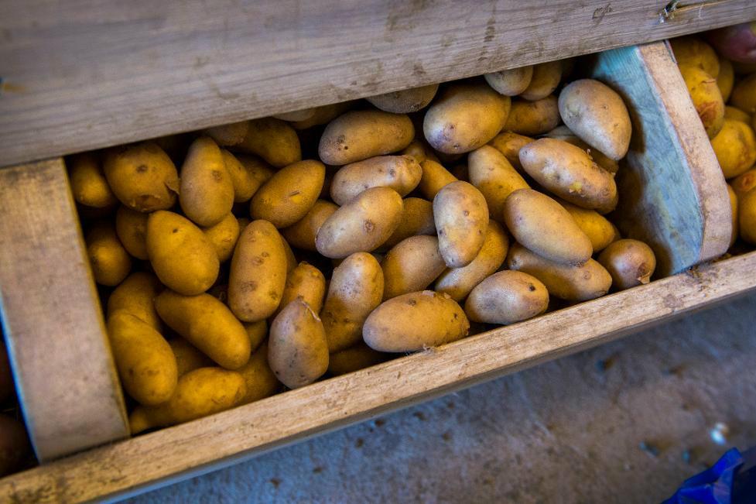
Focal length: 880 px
**Could you estimate how far point <36, 89> is from the camera?**
59.5 centimetres

**Judging from the image, how far is the elongated potato at <415, 323> from point <627, 92>?**
31.2 centimetres

**Identify whichever of point <134, 329> and point <277, 165> lies farther from the camera.**
Point <277, 165>

**how far away is the elongated potato at <415, 323> from the camera in this shot**
69.7 centimetres

**I'd like to know the distance between point <277, 165> and point <36, 89>.**
23.2 centimetres

**39 centimetres — is point <627, 92> closer than that to the camera? Yes or no?**
No

